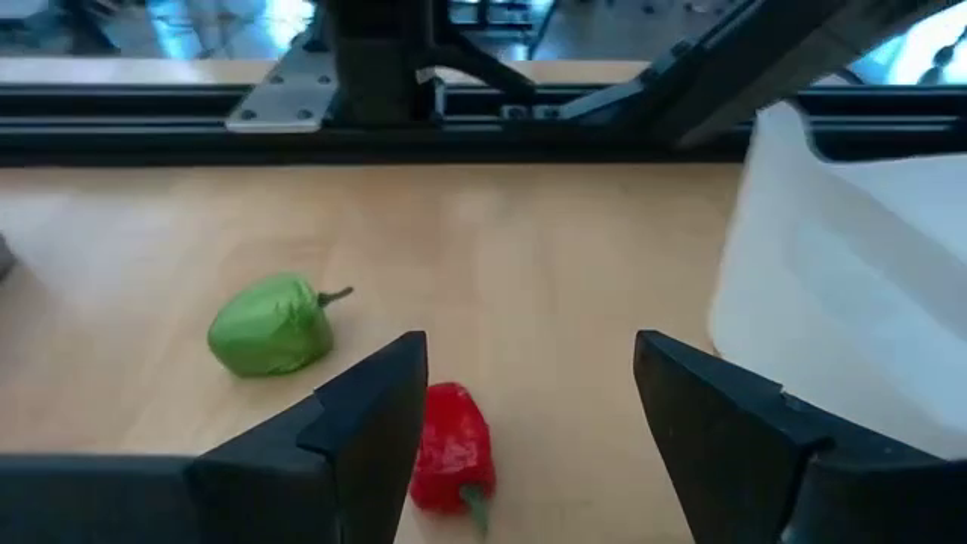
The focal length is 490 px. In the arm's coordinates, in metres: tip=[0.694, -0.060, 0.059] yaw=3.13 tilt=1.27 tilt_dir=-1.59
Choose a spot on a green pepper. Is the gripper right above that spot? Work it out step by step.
Green pepper: at (269, 331)
Where the gripper would land: (521, 480)
Gap right in the image: about -0.080 m
Gap up in the image: about 0.041 m
Image right, in the arm's axes = (cos(yaw), sin(yaw)) = (cos(3.13), sin(3.13)) = (-1.000, 0.012)
Image up, in the arm's axes = (-sin(yaw), cos(yaw)) = (-0.012, -1.000)
Move = gap right * image right + gap up * image up = -0.080 * (-1.000, 0.012) + 0.041 * (-0.012, -1.000) = (0.080, -0.042) m
New position = tip + move = (0.694, -0.060) + (0.080, -0.042) = (0.774, -0.102) m
Distance to move = sqrt(0.080^2 + (-0.042)^2) = 0.090 m
Lined up (within 0.02 m)? 0.090 >= 0.02, so no
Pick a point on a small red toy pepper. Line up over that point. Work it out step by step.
Small red toy pepper: at (455, 478)
Where the gripper would land: (521, 480)
Gap right in the image: about -0.018 m
Gap up in the image: about -0.005 m
Image right, in the arm's axes = (cos(yaw), sin(yaw)) = (cos(3.13), sin(3.13)) = (-1.000, 0.012)
Image up, in the arm's axes = (-sin(yaw), cos(yaw)) = (-0.012, -1.000)
Move = gap right * image right + gap up * image up = -0.018 * (-1.000, 0.012) + (-0.005) * (-0.012, -1.000) = (0.018, 0.005) m
New position = tip + move = (0.694, -0.060) + (0.018, 0.005) = (0.712, -0.055) m
Distance to move = sqrt(0.018^2 + 0.005^2) = 0.019 m
Lined up already (within 0.02 m)? 0.019 < 0.02, so yes
